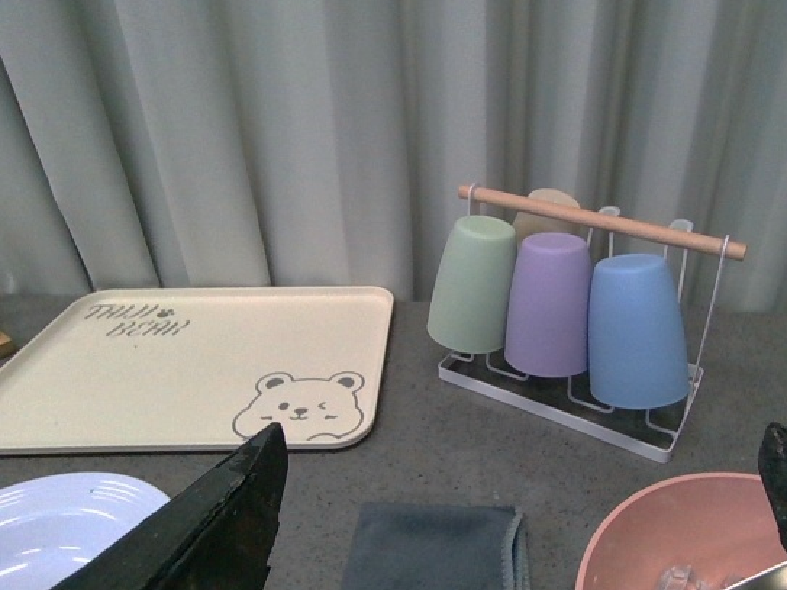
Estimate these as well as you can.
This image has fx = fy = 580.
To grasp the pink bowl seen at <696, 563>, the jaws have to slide right.
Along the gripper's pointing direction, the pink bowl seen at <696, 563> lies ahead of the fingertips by 14.8 centimeters.
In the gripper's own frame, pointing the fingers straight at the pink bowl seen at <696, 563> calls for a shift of 13.2 centimeters to the right and 23.7 centimeters down.
